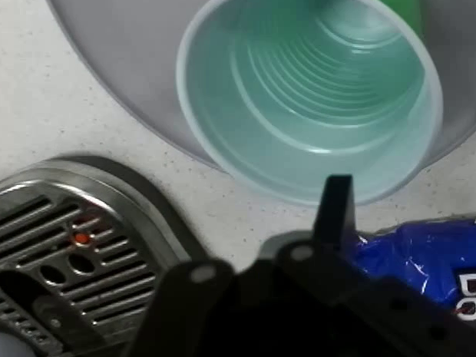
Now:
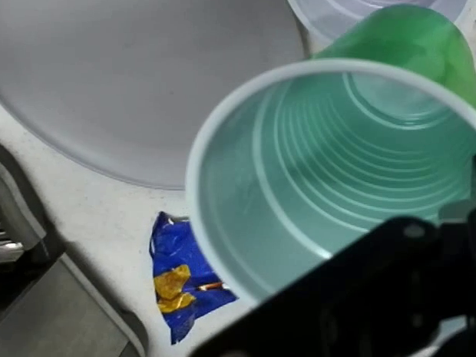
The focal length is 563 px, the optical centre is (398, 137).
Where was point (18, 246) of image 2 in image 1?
hidden
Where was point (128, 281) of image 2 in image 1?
hidden
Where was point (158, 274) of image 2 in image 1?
hidden
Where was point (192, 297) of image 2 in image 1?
hidden
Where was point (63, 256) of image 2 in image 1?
hidden
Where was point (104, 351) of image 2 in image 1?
out of view
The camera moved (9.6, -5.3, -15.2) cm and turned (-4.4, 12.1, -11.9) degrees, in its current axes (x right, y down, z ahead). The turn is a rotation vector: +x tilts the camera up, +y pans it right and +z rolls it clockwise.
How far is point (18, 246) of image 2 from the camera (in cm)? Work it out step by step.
Match in image 1: hidden, so can't triangulate
Depth by eye ≈ 51.0 cm
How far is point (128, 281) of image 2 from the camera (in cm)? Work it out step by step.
Match in image 1: hidden, so can't triangulate
Depth by eye ≈ 59.8 cm
